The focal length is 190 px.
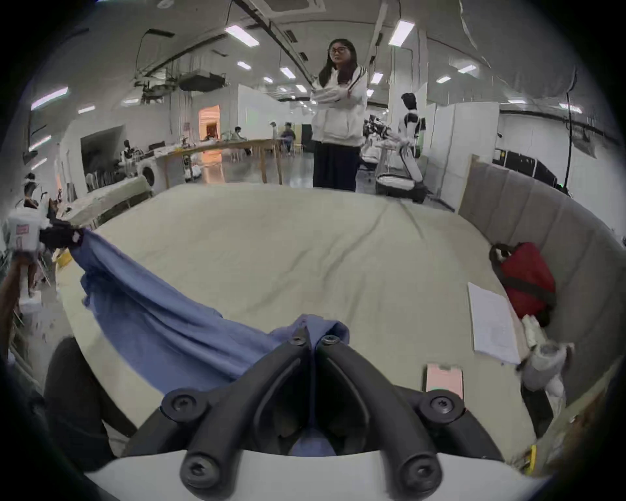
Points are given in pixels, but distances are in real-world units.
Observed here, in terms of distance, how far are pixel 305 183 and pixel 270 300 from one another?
300.6 cm

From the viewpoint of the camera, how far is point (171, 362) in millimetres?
178

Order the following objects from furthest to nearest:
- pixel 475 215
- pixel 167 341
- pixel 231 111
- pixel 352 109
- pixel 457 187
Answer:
1. pixel 231 111
2. pixel 457 187
3. pixel 352 109
4. pixel 475 215
5. pixel 167 341

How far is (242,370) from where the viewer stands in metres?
0.183

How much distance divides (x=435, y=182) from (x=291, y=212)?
3337mm

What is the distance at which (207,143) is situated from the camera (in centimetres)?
175.2

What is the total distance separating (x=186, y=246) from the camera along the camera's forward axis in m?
0.462

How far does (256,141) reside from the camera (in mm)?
1597

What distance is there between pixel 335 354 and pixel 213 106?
827.0 centimetres

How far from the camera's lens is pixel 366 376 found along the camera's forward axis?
0.062m

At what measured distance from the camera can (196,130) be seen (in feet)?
17.787

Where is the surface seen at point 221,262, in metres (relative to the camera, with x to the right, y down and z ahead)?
(-0.222, 0.027, 0.416)

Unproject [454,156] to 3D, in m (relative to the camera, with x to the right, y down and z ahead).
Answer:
(2.258, -1.504, 2.135)

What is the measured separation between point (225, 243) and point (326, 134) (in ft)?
3.492

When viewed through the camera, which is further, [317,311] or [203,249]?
[203,249]

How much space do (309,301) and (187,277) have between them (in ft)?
0.928

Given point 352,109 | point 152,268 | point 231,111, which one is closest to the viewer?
point 152,268

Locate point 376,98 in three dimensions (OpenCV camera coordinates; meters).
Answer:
(2.292, -5.563, 4.993)

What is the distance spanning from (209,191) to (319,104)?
96.0cm

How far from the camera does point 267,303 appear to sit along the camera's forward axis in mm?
325

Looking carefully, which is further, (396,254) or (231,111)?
(231,111)

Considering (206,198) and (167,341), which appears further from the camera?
(206,198)

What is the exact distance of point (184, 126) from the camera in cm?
504.0
